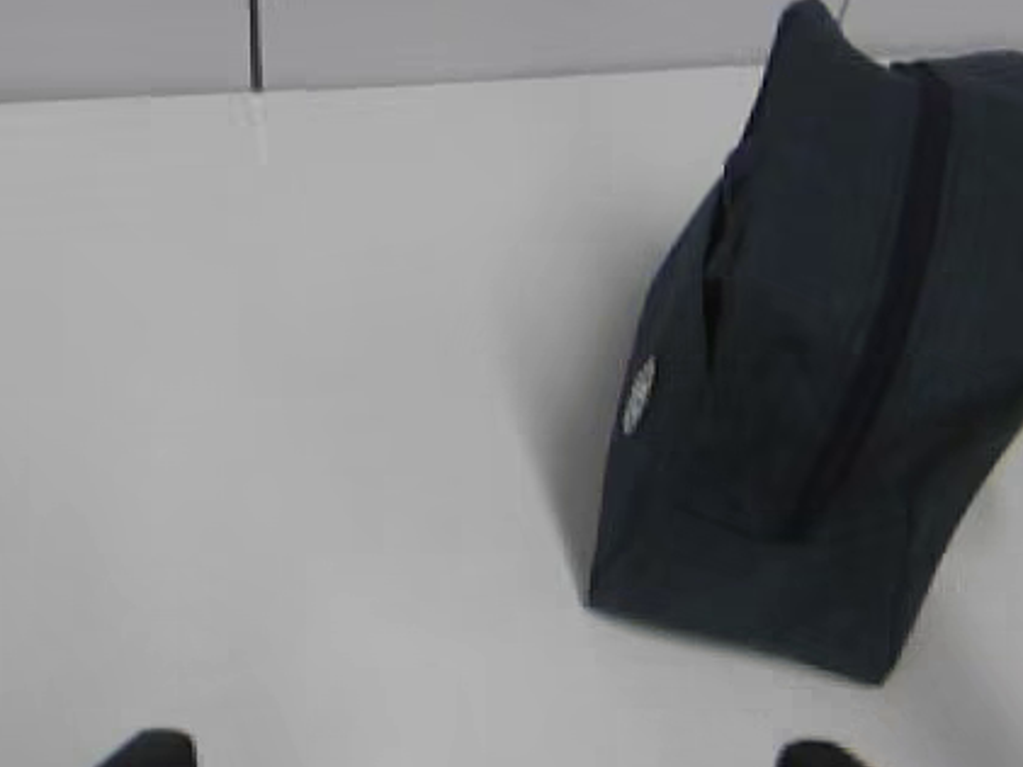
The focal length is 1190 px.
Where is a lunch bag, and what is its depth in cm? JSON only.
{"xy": [854, 358], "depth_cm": 34.6}
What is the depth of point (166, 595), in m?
0.457
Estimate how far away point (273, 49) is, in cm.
72.3
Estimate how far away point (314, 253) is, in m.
0.619
